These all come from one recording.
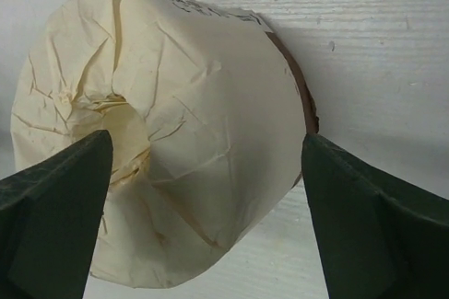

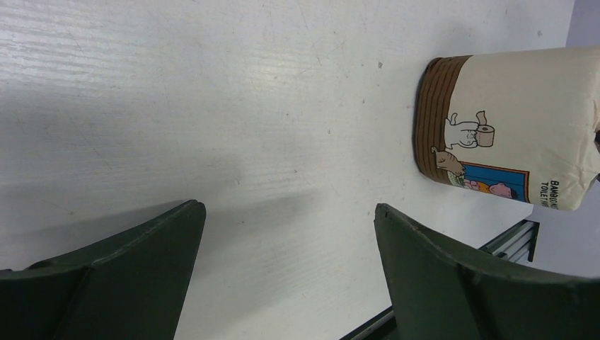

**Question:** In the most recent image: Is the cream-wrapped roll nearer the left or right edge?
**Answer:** right

